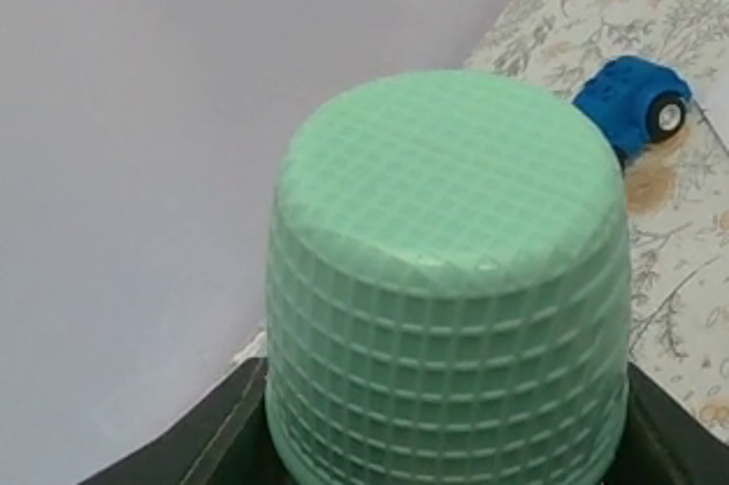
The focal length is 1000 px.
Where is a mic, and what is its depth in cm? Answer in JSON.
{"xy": [446, 291], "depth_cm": 9.0}
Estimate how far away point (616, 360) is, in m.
0.108
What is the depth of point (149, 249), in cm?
62.7
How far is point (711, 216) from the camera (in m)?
0.521
